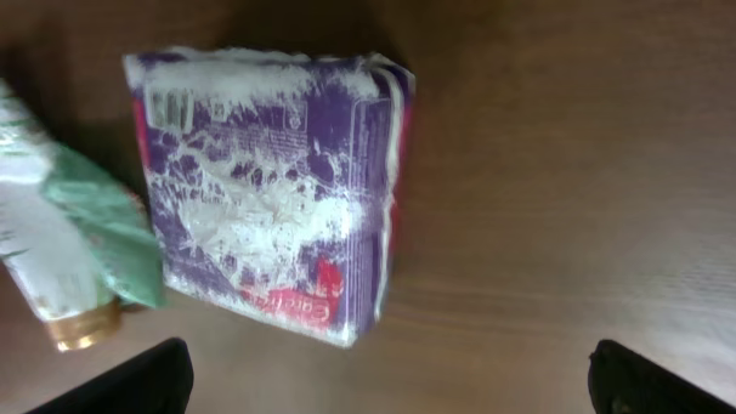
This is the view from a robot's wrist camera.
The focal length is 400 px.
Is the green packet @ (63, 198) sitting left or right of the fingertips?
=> Left.
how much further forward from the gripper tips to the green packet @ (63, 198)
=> ~0.151 m.
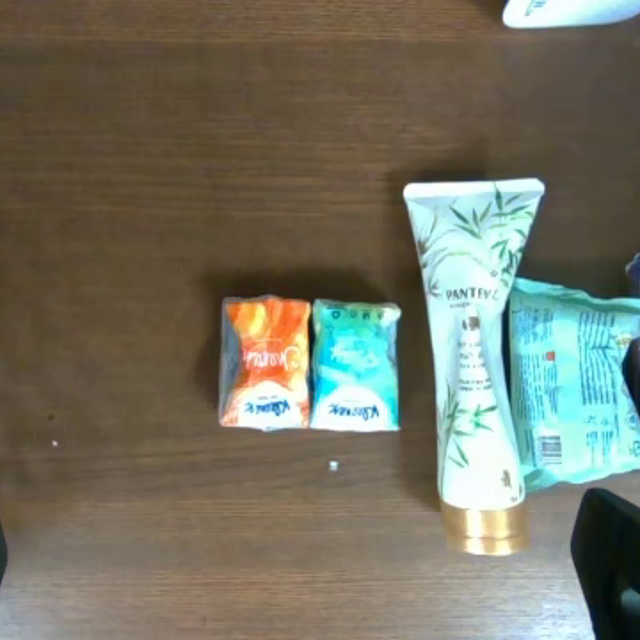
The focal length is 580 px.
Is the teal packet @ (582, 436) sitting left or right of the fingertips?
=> Right.
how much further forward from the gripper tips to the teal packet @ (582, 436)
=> ~0.198 m.
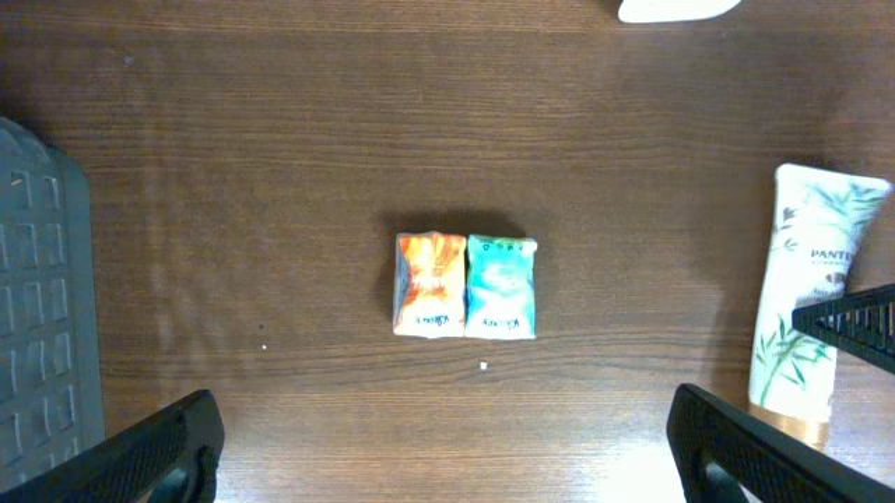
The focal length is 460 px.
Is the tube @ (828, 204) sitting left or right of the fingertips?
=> Right.
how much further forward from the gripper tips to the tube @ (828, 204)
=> ~0.263 m.
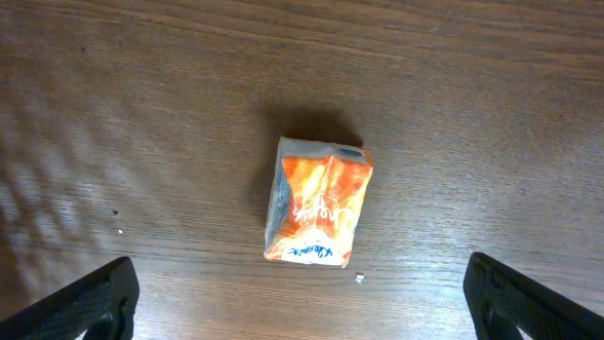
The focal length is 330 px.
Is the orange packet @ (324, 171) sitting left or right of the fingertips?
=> Right.
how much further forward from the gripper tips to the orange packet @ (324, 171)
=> ~0.083 m.
